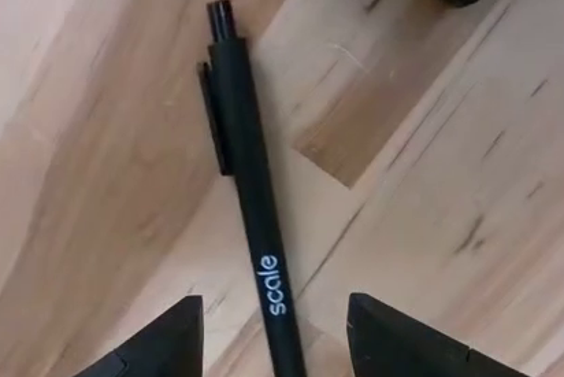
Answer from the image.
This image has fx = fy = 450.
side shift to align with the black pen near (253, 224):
Left by 7 millimeters.
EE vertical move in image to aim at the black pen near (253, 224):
Up.
